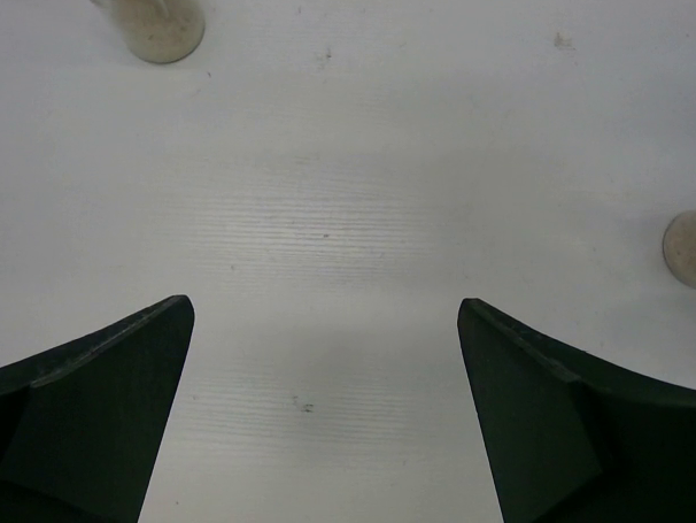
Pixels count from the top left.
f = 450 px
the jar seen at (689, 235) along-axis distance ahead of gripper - 146 mm.
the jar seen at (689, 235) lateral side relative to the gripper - Right.
